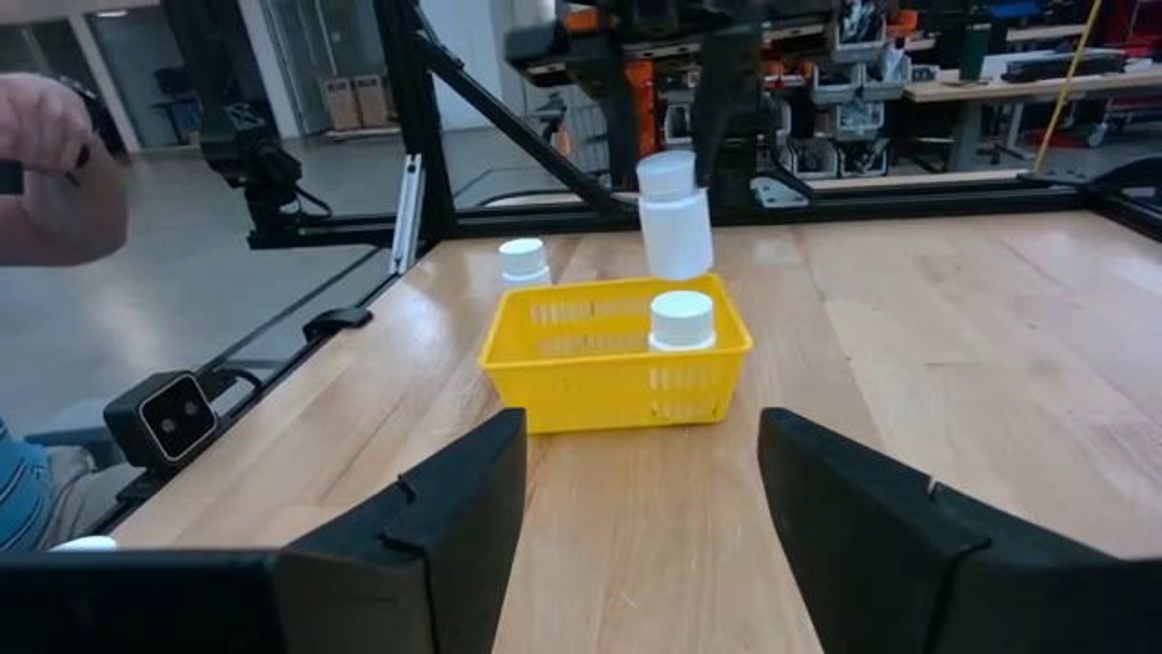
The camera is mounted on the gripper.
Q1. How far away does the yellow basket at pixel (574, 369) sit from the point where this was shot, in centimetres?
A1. Looks like 32.5 cm.

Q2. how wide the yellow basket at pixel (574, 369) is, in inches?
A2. Roughly 6.0 in.

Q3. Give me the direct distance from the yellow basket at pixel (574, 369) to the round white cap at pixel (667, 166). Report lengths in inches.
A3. It's about 5.0 in.

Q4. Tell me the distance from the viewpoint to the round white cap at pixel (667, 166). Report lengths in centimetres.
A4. Somewhere near 33.4 cm.

